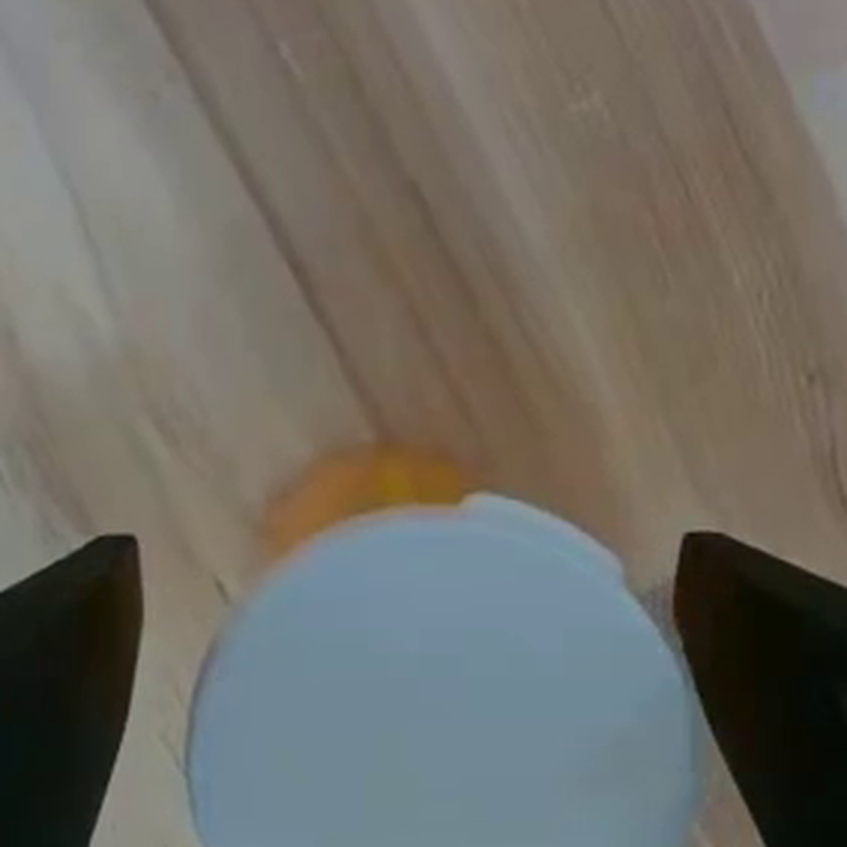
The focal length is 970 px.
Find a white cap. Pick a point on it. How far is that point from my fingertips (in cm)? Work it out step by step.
Where the fingertips would meet: pixel (420, 581), depth ≈ 11.0 cm
White cap: pixel (447, 788), depth ≈ 8.4 cm
Ahead = object depth − fingertip depth = 8.4 − 11.0 = -2.6 cm
Right of the fingertips ≈ 0.0 cm
Down from the fingertips ≈ 1.4 cm
Distance = √(ahead² + right² + down²) = √((-2.6)² + 0.0² + 1.4²) = 3.0 cm
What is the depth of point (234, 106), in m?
0.142
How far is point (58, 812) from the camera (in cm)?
8.3
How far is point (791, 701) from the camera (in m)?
0.083
